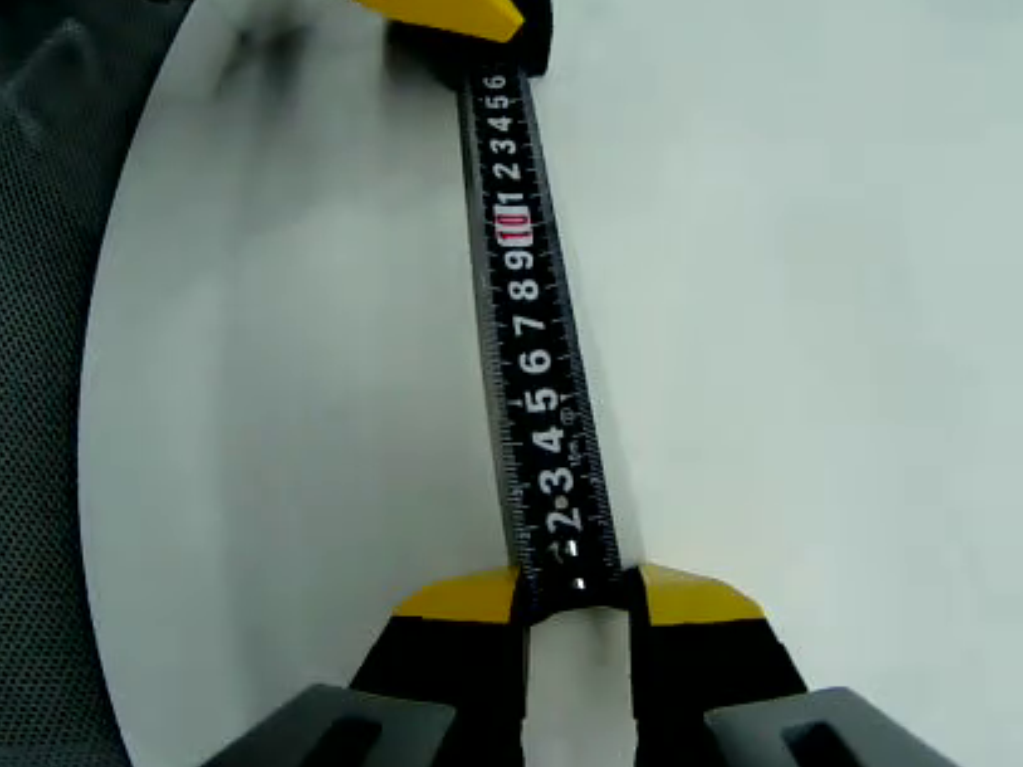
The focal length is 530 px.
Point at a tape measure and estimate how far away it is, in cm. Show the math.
Location: (546, 441)
Endpoints: (483, 348), (575, 333)
Apparent size = √((575 - 483)² + (348 - 333)²) = 93 px
Physical size ≈ 2.3 cm
Distance = focal length × physical size / apparent size = 530 × 2.3 / 93 = 13.1 cm
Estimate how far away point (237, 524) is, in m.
0.131
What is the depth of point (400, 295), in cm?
15.2
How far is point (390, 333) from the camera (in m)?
0.148
